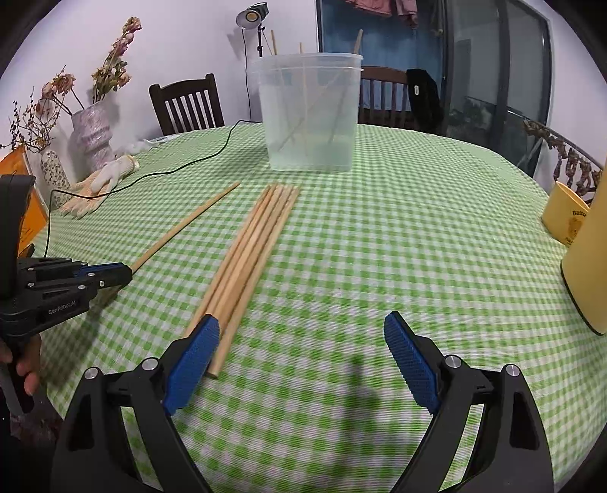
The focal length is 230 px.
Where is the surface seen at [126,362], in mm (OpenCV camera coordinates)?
(-134, 84, 125)

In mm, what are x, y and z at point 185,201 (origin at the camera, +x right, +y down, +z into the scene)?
(-164, -70, 294)

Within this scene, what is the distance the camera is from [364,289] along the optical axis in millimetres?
173

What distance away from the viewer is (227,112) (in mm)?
1404

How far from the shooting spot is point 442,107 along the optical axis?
821mm

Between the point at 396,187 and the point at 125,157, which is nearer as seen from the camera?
the point at 396,187

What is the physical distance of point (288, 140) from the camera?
31.1cm

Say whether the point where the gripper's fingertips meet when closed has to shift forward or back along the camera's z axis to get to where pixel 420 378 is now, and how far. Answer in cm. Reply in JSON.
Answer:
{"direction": "back", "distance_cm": 6.0}

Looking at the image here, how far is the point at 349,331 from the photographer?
14.8cm

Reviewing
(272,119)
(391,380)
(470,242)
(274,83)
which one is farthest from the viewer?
(272,119)

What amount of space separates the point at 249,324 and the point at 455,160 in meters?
0.50

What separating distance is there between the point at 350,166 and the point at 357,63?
156mm

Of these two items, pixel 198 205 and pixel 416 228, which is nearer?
pixel 416 228

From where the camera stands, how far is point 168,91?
65.6cm

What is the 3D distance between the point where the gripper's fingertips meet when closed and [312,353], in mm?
30

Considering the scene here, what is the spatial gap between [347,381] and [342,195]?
21.2 centimetres

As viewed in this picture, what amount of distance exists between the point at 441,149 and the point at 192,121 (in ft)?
3.23

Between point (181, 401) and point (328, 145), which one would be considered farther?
point (328, 145)

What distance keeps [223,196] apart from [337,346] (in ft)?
0.78

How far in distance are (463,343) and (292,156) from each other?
0.32 meters

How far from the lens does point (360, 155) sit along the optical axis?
387 mm

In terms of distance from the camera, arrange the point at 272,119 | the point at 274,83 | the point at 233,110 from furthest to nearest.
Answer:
the point at 233,110 > the point at 272,119 > the point at 274,83

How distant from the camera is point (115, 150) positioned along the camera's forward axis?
64.4 cm

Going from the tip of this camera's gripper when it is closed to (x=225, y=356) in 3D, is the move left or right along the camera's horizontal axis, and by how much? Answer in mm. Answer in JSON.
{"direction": "left", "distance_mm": 51}

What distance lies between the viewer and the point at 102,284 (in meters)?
0.15

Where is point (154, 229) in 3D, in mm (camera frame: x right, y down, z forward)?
(-183, -27, 248)

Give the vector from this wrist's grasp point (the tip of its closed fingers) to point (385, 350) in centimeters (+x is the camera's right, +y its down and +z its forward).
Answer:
(5.3, 2.8, 0.6)
